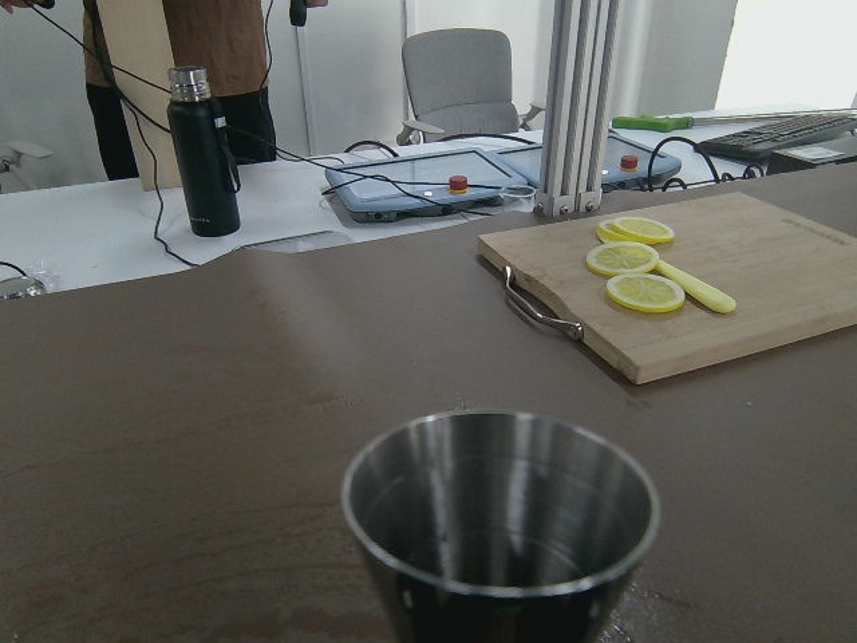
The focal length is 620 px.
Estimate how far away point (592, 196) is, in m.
0.67
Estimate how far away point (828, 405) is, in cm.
39.6
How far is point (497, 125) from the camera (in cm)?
224.2
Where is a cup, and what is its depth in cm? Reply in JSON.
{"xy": [504, 525], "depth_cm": 20.6}
